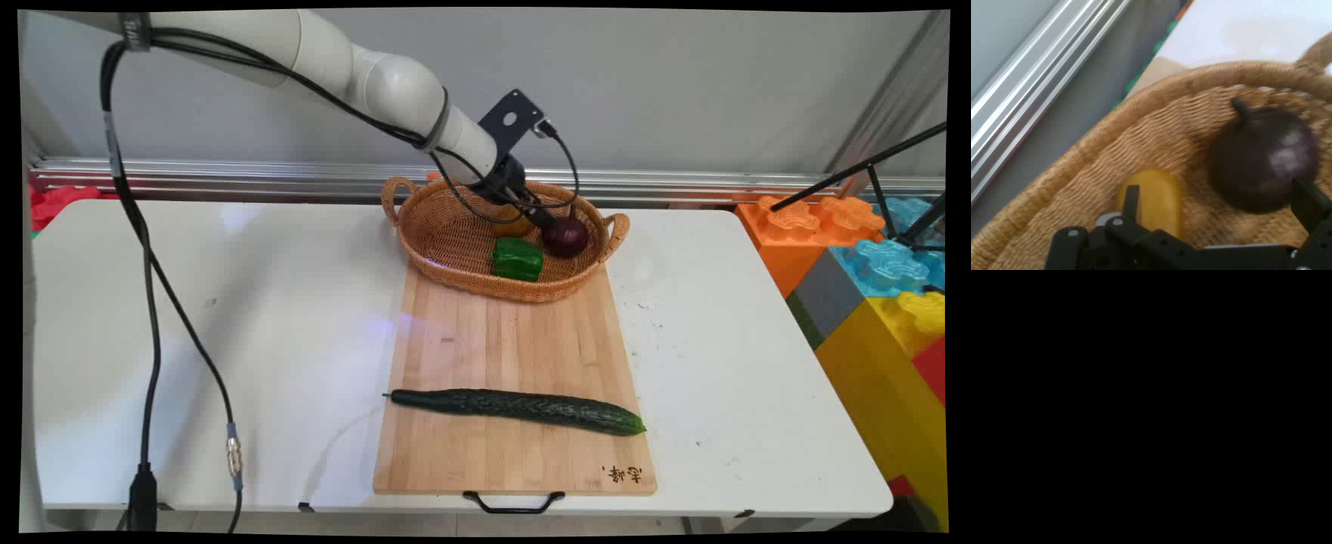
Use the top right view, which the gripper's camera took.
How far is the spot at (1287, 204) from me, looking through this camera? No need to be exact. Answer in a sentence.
The spot at (1287, 204) lies at roughly 23 cm from the camera.

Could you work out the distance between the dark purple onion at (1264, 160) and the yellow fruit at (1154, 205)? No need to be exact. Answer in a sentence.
As the crow flies, the dark purple onion at (1264, 160) to the yellow fruit at (1154, 205) is 8 cm.

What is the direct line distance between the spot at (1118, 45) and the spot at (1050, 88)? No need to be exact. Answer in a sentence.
Taking depth into account, the spot at (1118, 45) and the spot at (1050, 88) are 21 cm apart.

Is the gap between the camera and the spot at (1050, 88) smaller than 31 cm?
no

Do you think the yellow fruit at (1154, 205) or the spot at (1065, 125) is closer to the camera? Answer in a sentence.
Of the yellow fruit at (1154, 205) and the spot at (1065, 125), the shallower in depth is the yellow fruit at (1154, 205).

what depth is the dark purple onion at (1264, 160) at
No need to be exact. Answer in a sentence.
The camera's distance to the dark purple onion at (1264, 160) comes out to 22 cm.

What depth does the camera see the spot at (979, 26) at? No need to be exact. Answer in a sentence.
Looking through the camera, the spot at (979, 26) is about 42 cm away.

